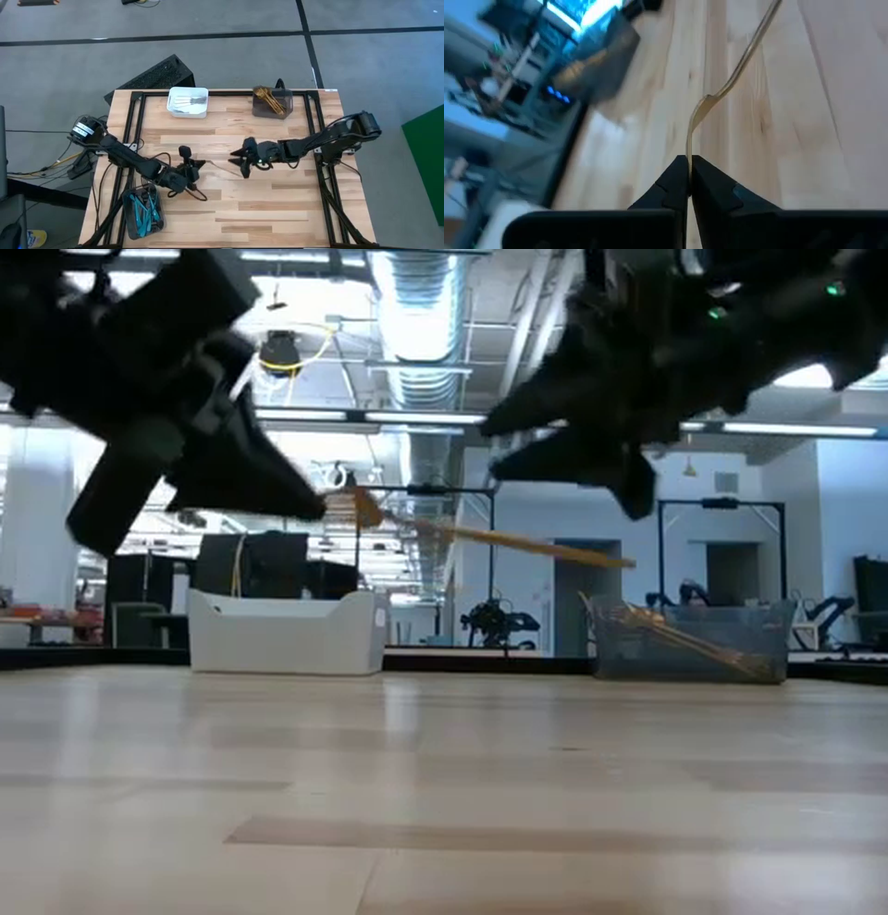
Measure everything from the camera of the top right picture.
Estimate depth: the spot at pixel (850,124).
I'd say 0.162 m.
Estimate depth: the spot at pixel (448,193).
I'd say 2.328 m.
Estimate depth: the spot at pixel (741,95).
I'd say 0.241 m.
